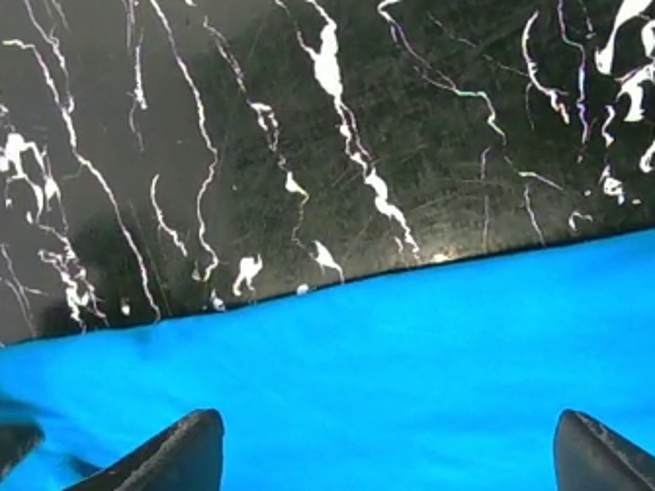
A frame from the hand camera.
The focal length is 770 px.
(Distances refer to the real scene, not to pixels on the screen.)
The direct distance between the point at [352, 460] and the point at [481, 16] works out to 19.4 cm.
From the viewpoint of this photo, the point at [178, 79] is 36.0 cm away.
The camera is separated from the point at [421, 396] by 31.9 cm.
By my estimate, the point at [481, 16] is 28.8 cm from the camera.
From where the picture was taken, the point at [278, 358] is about 34.8 cm away.
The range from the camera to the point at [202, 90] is 35.5 cm.
